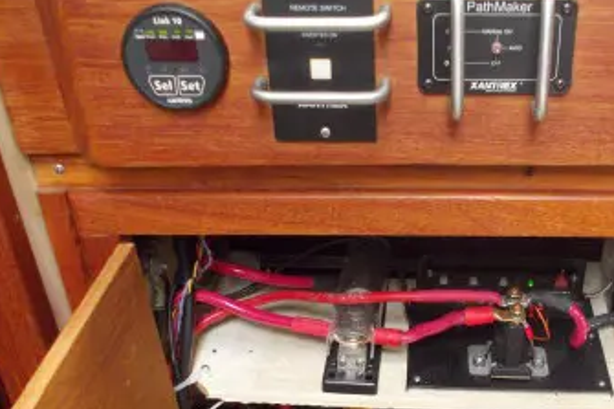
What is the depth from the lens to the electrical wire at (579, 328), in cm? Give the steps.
Opposite edges: (573, 302), (579, 348)
Physical size across the line of sight ≈ 5.0 cm
Size in pixels = √((579 - 573)² + (348 - 302)²) = 46 px
Focal length ≈ 770 px
Depth = focal length · physical size / size in pixels = 770 · 5.0 / 46 = 83.7 cm
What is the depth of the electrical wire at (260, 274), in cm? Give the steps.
Opposite edges: (210, 266), (314, 285)
Physical size across the line of sight ≈ 12.0 cm
Size in pixels = √((314 - 210)² + (285 - 266)²) = 106 px
Depth = focal length · physical size / size in pixels = 770 · 12.0 / 106 = 87.2 cm
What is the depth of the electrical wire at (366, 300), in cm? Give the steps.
Opposite edges: (197, 302), (501, 302)
Physical size across the line of sight ≈ 32.6 cm
Size in pixels = 501 - 197 = 304 px
Depth = focal length · physical size / size in pixels = 770 · 32.6 / 304 = 82.6 cm
